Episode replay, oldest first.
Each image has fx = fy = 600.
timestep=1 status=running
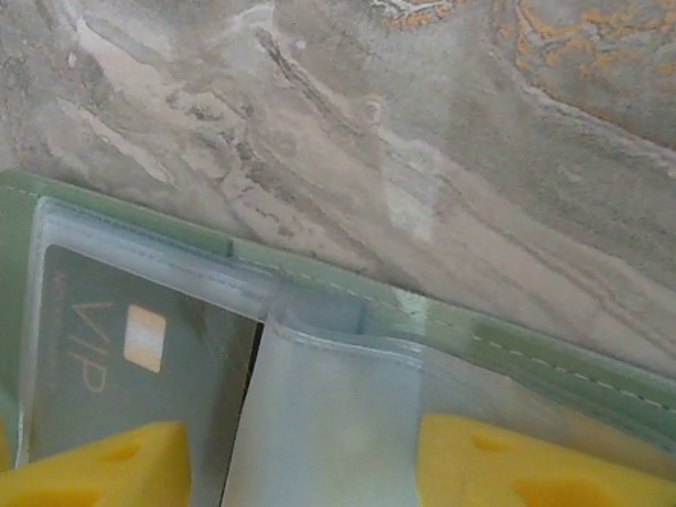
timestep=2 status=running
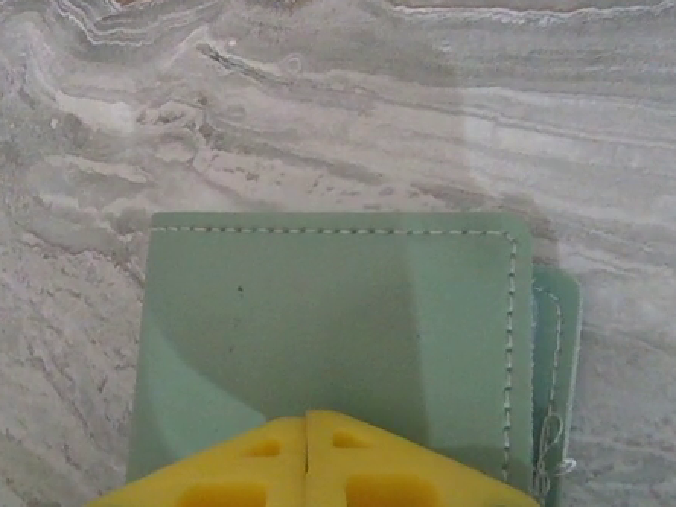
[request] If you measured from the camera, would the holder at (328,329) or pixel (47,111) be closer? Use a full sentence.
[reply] Checking the holder at (328,329) against pixel (47,111), the one with less depth is the holder at (328,329).
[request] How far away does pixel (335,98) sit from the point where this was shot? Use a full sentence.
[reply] The camera is separated from pixel (335,98) by 10.9 centimeters.
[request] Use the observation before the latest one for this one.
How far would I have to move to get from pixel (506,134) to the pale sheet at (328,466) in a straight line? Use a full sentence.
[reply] Measured point to point, pixel (506,134) and the pale sheet at (328,466) are 6.4 centimeters apart.
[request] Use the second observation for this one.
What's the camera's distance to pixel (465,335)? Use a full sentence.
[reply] The camera sees pixel (465,335) at a depth of 9.2 centimeters.
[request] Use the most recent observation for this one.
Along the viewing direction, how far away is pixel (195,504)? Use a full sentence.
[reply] The range from the camera to pixel (195,504) is 7.3 centimeters.
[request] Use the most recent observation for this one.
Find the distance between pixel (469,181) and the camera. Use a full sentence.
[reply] Pixel (469,181) is at a depth of 10.1 centimeters.
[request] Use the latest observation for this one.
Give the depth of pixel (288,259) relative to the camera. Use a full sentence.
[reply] From the lens, pixel (288,259) is about 10.0 centimeters away.
